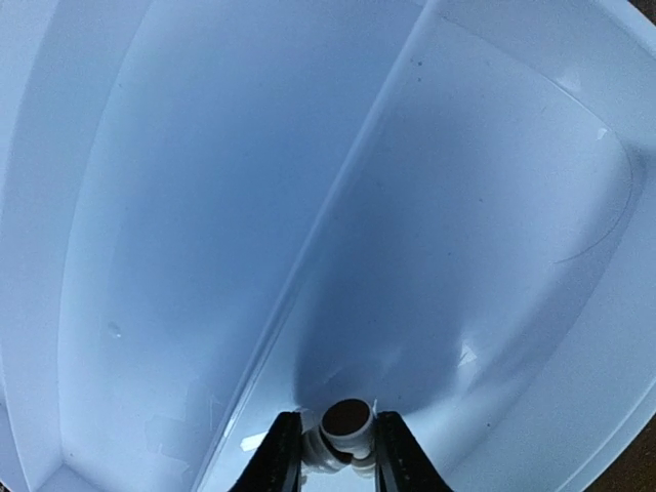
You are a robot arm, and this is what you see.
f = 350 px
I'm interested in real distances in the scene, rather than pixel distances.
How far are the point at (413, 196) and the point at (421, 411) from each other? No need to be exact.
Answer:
approx 6cm
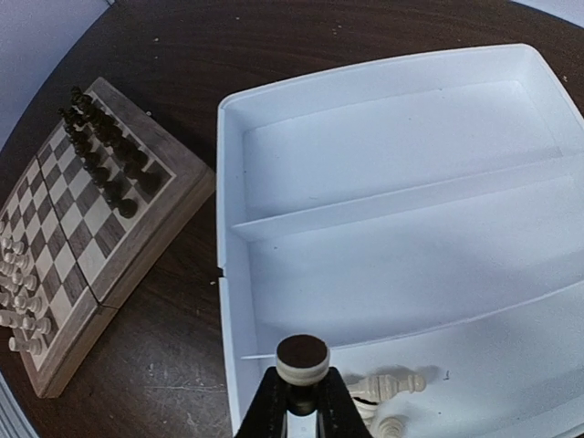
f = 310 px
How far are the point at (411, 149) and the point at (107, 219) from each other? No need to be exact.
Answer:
approx 25cm
